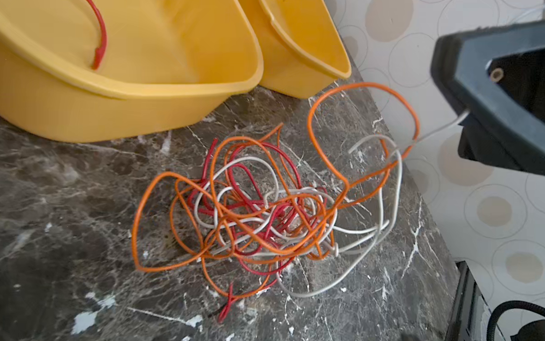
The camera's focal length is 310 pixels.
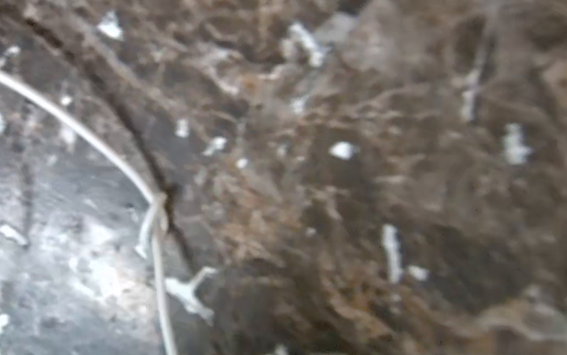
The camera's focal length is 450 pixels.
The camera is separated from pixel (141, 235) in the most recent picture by 9.1 cm.
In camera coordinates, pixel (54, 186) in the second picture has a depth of 9.0 cm.
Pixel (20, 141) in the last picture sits 8.9 cm from the camera.
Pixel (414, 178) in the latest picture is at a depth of 9.1 cm.
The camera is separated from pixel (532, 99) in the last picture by 8.9 cm.
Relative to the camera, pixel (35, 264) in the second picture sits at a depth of 9.2 cm.
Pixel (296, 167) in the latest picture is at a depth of 9.0 cm.
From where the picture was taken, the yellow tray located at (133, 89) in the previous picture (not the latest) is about 13.0 cm away.
